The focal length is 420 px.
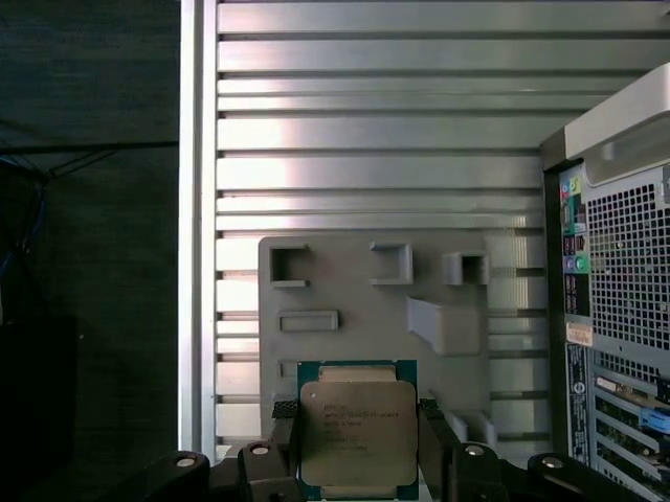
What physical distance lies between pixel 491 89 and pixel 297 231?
0.240 meters

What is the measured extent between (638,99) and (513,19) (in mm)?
203

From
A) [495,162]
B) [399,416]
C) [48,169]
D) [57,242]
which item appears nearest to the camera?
[399,416]

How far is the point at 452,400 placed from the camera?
1.291 ft

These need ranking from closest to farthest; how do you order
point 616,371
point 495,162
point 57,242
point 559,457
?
point 559,457
point 616,371
point 495,162
point 57,242

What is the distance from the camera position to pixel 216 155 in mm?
410

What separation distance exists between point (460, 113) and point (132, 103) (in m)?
1.192

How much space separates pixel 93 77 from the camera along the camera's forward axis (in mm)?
1286

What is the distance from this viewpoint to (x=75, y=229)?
125.1 centimetres

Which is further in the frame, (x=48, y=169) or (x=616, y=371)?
(x=48, y=169)

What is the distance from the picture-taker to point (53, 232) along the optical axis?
4.101ft

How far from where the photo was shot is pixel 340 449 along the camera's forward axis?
0.493ft

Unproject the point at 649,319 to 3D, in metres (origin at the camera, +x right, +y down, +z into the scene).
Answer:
(0.216, 0.044, 0.281)

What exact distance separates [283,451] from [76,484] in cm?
145.8

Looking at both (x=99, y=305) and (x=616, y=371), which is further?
(x=99, y=305)

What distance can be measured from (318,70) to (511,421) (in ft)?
1.291

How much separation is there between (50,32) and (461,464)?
5.533 feet

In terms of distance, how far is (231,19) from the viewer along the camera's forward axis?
0.417m

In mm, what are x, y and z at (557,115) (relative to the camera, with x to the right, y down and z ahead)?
(224, -140, 411)

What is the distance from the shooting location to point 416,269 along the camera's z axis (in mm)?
399

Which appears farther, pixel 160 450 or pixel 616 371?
pixel 160 450

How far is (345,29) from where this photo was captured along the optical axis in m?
0.416

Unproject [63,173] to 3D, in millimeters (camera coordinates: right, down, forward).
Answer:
(-763, -233, 1164)
